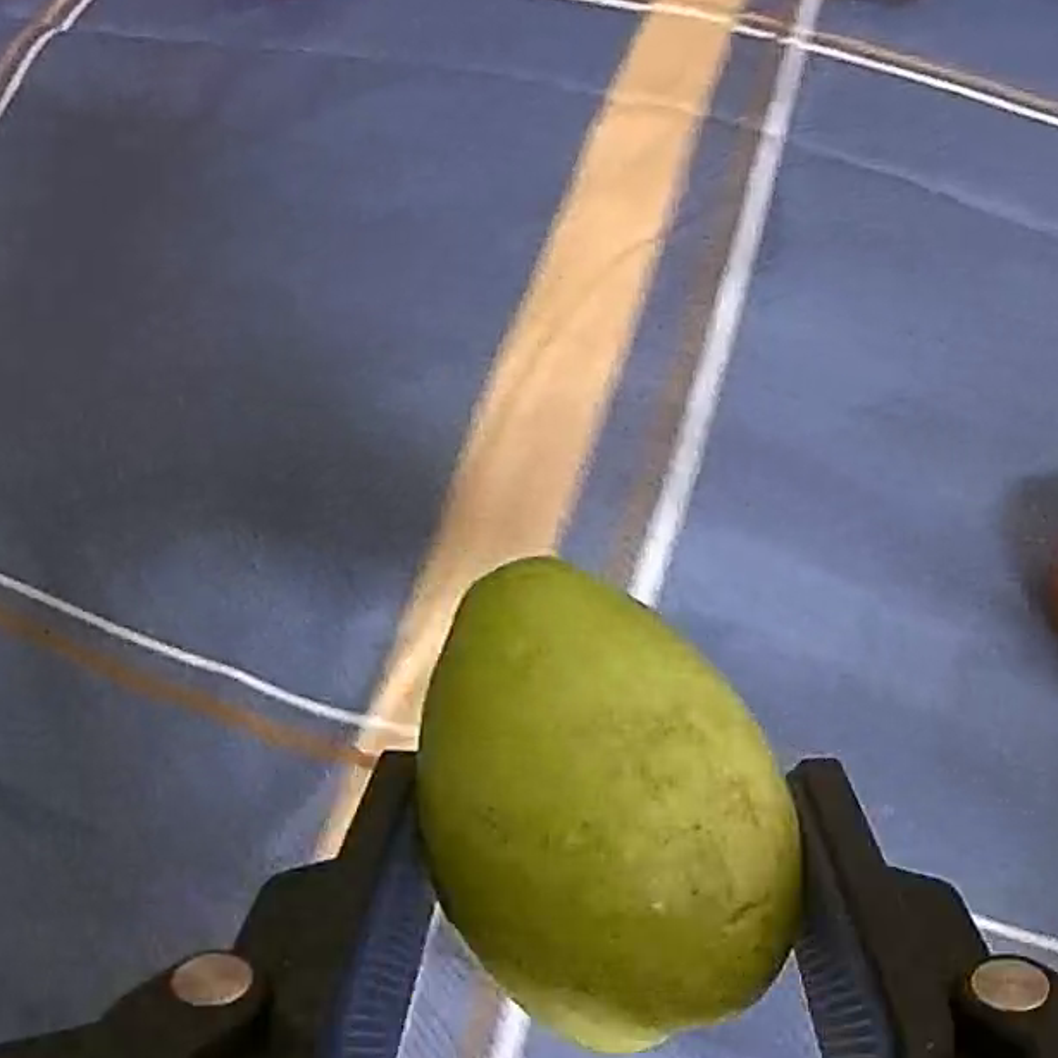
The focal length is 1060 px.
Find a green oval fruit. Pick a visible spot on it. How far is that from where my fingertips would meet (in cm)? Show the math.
Where the fingertips would meet: at (592, 773), depth: about 13.1 cm
Green oval fruit: at (602, 800), depth: about 8.8 cm
Ahead = object depth - fingertip depth = 8.8 - 13.1 = -4.3 cm
Right of the fingertips: about 0.1 cm
Down from the fingertips: about -0.9 cm
Distance = sqrt(ahead^2 + right^2 + down^2) = sqrt((-4.3)^2 + 0.1^2 + (-0.9)^2) = 4.4 cm
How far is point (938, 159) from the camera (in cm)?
26.7
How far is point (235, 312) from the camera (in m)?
0.243
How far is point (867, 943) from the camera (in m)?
0.078
